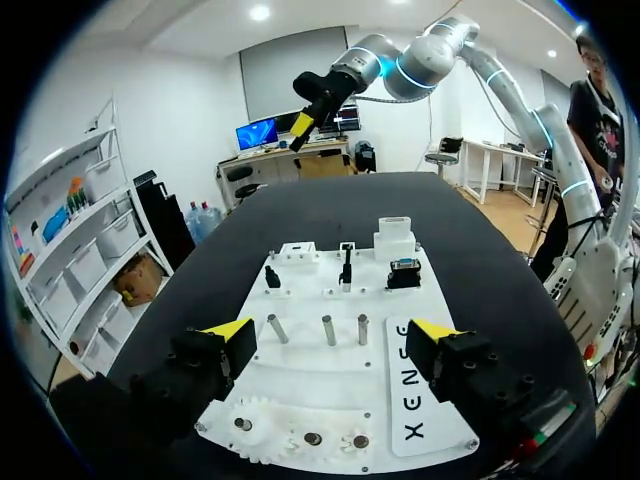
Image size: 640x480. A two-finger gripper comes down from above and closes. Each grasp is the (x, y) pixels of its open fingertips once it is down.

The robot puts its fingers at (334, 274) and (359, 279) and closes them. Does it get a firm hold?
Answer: Yes

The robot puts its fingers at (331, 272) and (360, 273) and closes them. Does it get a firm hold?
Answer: Yes

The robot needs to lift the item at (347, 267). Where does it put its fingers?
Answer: [[330, 266], [367, 267]]

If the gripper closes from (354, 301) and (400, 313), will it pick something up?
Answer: No

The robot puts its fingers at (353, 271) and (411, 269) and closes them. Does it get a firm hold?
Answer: No

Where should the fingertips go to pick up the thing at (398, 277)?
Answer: [[373, 283], [432, 280]]

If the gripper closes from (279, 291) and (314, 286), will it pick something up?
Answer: No

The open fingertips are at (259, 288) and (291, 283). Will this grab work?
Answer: Yes

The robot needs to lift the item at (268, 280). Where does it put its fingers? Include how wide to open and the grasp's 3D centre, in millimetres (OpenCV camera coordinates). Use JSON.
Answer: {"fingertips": [[259, 287], [292, 283]], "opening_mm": 45, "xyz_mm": [-70, 53, 262]}

